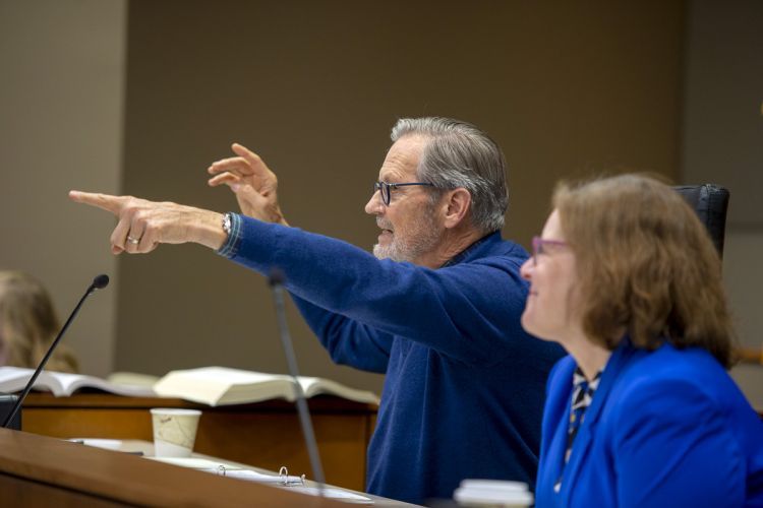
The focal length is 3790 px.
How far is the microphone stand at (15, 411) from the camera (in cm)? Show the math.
Edges: (106, 274), (2, 424)
True span ~ 30.1 cm
Span in pixels = sqrt((106 - 2)**2 + (424 - 274)**2) = 183 px
Depth = focal length * true span / span in pixels = 3790 * 30.1 / 183 = 623.4 cm
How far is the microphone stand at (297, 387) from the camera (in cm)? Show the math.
Edges: (273, 271), (321, 496)
True span ~ 34.5 cm
Span in pixels = sqrt((321 - 273)**2 + (496 - 271)**2) = 230 px
Depth = focal length * true span / span in pixels = 3790 * 34.5 / 230 = 568.5 cm
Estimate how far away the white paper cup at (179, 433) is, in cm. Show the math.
Edges: (150, 413), (202, 413)
True span ~ 8.9 cm
Span in pixels = 202 - 150 = 52 px
Depth = focal length * true span / span in pixels = 3790 * 8.9 / 52 = 648.7 cm
